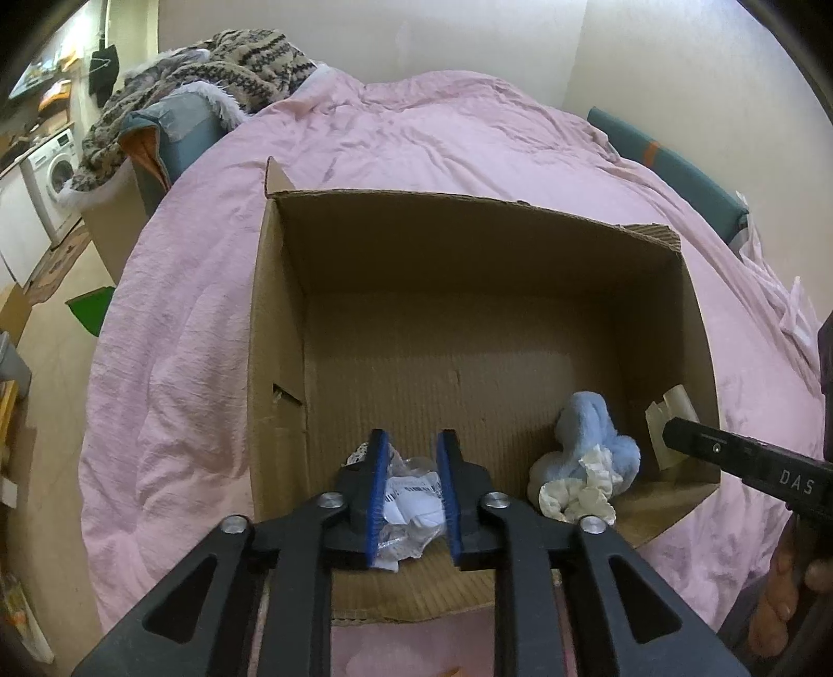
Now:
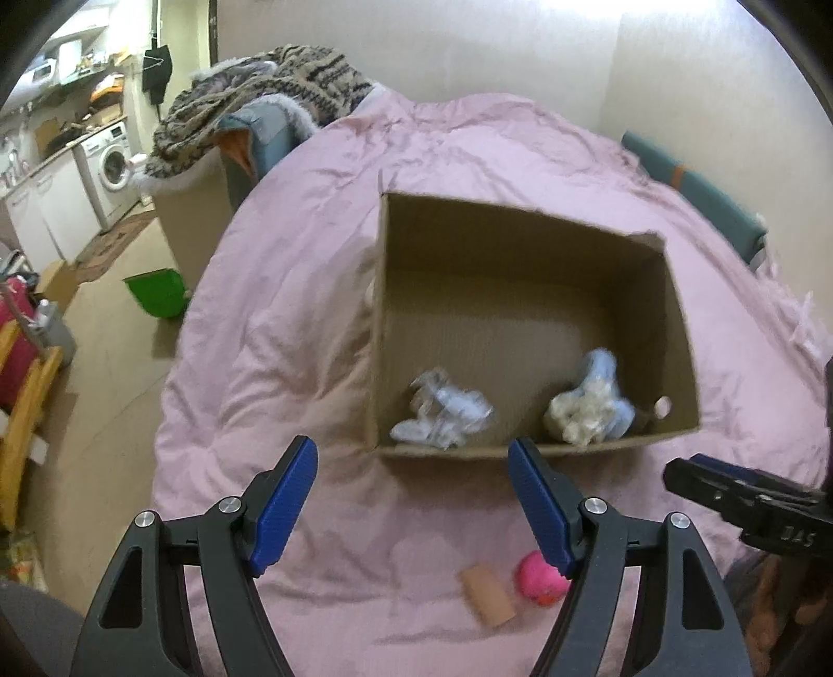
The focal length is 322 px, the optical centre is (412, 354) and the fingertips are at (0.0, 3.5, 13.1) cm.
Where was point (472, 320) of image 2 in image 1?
[427, 358]
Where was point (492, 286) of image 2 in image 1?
[453, 306]
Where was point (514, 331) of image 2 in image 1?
[484, 365]
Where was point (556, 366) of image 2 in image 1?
[541, 411]
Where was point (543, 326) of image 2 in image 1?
[524, 356]
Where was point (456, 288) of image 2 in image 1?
[403, 313]
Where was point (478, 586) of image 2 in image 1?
out of view
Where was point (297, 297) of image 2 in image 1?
[204, 338]
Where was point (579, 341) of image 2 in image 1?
[571, 372]
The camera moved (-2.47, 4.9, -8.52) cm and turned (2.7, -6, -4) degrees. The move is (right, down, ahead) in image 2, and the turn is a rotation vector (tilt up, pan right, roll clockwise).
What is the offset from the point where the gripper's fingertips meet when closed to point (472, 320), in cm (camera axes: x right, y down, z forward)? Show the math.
Same point in image 1: (427, 358)
Lens distortion: small
With the camera's turn undone = (427, 358) rotated by (-2.7, 6, 4) degrees = (460, 376)
Parallax in y = 376 − 320 = 56 px
Pixels from centre = 376 − 354 = 22 px
Depth = (focal length × move down − pixels from centre × move ahead) ÷ parallax = (322 × 4.9 − 22 × (-8.52)) ÷ 56 = (1577.8 − (-187.44)) ÷ 56 = 1765.24 ÷ 56 = 31.5 cm
Right of the camera = (x − centre x) × depth ÷ focal length = (472 − 412) × 31.5 ÷ 322 = 5.9 cm
Down from the camera = (y − centre y) × depth ÷ focal length = (320 − 354) × 31.5 ÷ 322 = -3.3 cm
Offset = (right, down, depth) − fingertips = (5.9, -3.3, 31.5) − (0.0, 3.5, 13.1) = (5.9, -6.8, 18.4) cm
Between the fingers? no
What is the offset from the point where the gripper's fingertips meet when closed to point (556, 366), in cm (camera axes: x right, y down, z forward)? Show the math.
Same point in image 1: (541, 411)
Lens distortion: small
With the camera's turn undone = (541, 411) rotated by (-2.7, 6, 4) degrees = (578, 441)
Parallax in y = 441 − 366 = 75 px
Pixels from centre = 441 − 354 = 87 px
Depth = (focal length × move down − pixels from centre × move ahead) ÷ parallax = (322 × 4.9 − 87 × (-8.52)) ÷ 75 = (1577.8 − (-741.24)) ÷ 75 = 2319.04 ÷ 75 = 30.9 cm
Right of the camera ≈ 14.9 cm
Down from the camera ≈ 1.3 cm
Offset = (right, down, depth) − fingertips = (14.9, 1.3, 30.9) − (0.0, 3.5, 13.1) = (14.9, -2.2, 17.8) cm
Between the fingers? no
